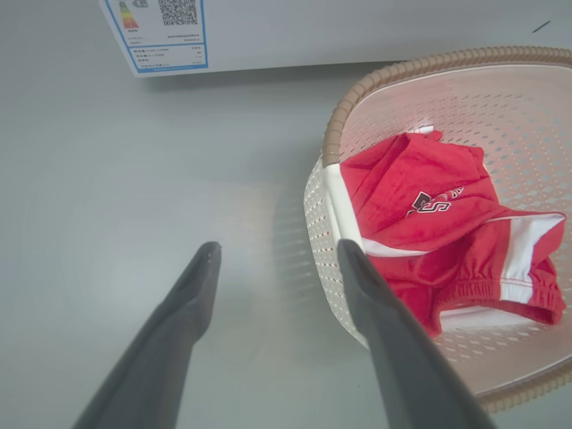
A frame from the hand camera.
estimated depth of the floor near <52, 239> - 281 millimetres
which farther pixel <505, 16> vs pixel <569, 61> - Pixel <505, 16>
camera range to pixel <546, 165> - 303 millimetres
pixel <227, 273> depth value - 305 millimetres
